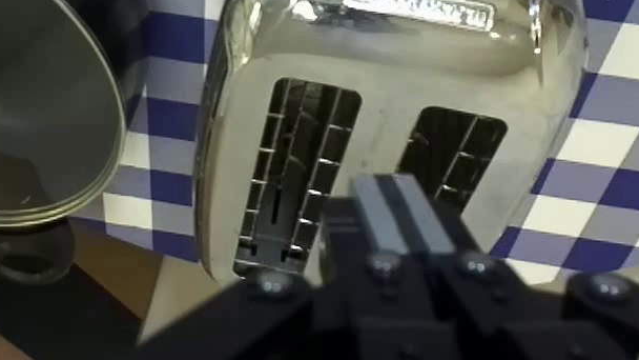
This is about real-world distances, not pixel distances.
Point <163, 104> and point <386, 6> are 13.2 inches apart.
Point <593, 33> and point <468, 271> sit about 16.5 inches from each other.
Looking at point <468, 271> and point <163, 104>, the one further back is point <163, 104>.
Looking at point <285, 168> and point <23, 80>, what sits nearer the lens is point <285, 168>.
